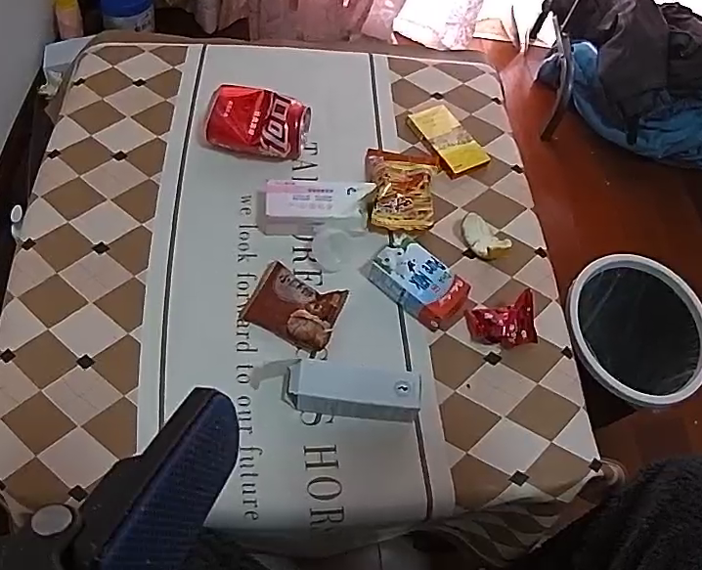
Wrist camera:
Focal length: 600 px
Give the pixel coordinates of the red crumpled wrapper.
(504, 323)
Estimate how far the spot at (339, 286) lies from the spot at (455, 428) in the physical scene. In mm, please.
I get 175 millimeters.
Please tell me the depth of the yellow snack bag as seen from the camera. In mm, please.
639 millimeters.
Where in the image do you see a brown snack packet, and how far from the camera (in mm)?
(294, 315), 541 millimeters
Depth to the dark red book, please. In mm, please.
I don't see any dark red book in this image.
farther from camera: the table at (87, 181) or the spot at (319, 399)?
It would be the table at (87, 181).
